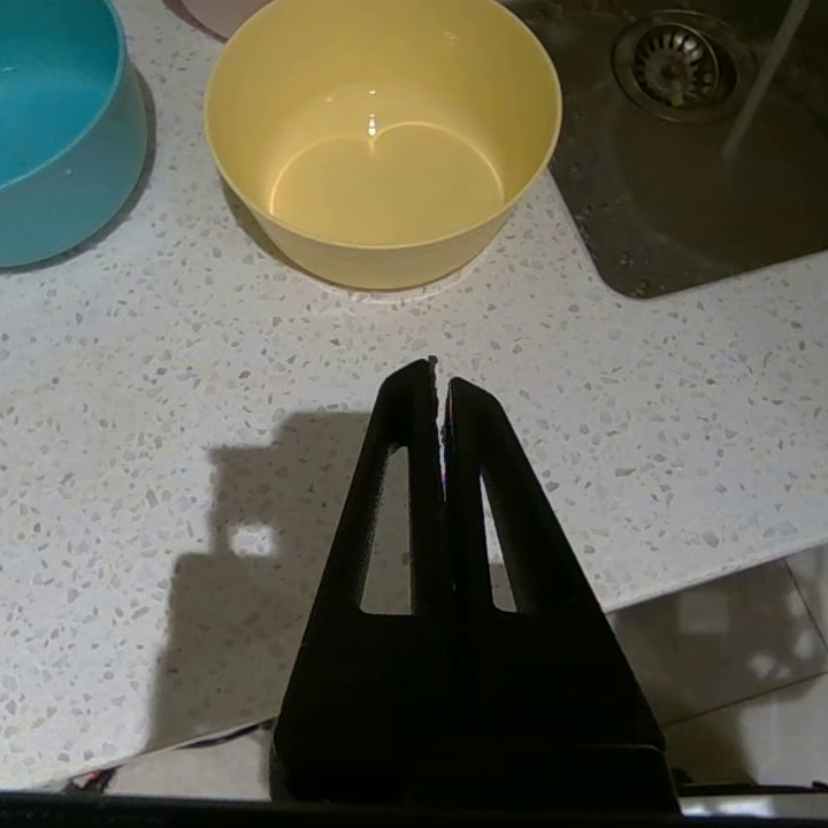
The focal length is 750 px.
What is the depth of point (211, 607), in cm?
25.0
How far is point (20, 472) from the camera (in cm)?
27.1
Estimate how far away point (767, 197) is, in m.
0.30
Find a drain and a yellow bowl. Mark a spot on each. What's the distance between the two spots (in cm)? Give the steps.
Drain: at (682, 59), depth ≈ 32.4 cm
Yellow bowl: at (385, 99), depth ≈ 31.4 cm
Offset across the image ≈ 13.2 cm
Depth offset = 32.4 − 31.4 = 1.0 cm
Distance = √(offset across the image² + depth offset²) = √(13.2² + 1.0²) = 13.2 cm
